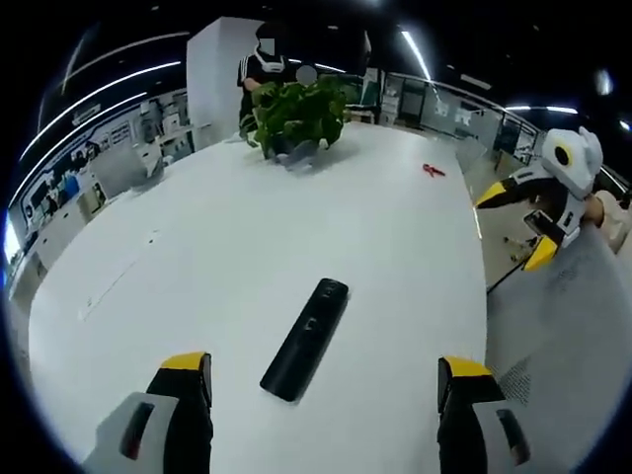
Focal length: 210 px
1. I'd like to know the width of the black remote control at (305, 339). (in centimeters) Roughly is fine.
I'd put it at 4cm.
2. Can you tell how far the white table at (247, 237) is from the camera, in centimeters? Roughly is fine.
Maybe 33cm.
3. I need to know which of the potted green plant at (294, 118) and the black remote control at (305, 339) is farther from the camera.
My answer is the potted green plant.
